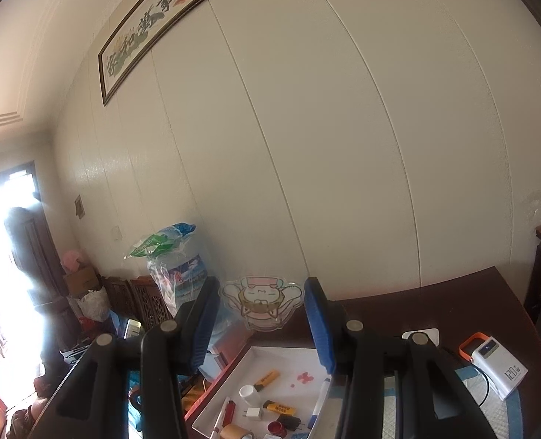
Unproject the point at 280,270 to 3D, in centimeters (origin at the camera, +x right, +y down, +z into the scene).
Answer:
(3.7, 18.7, 82.8)

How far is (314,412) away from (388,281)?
0.487 m

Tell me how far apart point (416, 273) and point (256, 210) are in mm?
588

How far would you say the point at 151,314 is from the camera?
4.026 ft

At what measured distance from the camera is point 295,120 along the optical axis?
64.4 cm

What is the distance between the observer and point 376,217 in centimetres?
62.9

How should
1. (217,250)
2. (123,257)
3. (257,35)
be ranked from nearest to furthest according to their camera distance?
(257,35) < (217,250) < (123,257)

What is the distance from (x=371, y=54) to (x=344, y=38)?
0.317 feet

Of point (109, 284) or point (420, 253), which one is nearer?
point (420, 253)

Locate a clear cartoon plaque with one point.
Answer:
[261,303]

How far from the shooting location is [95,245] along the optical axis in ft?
5.309

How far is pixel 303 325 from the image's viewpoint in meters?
0.649

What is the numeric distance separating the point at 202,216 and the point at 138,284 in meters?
0.809

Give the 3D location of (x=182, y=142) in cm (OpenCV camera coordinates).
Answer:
(-35.7, -31.5, 84.6)

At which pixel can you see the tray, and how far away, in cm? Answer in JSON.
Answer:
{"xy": [263, 356], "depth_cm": 55.4}

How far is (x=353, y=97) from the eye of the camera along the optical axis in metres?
0.551

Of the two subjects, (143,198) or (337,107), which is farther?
(143,198)

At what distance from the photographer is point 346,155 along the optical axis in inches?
24.22

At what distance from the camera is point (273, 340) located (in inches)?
24.47
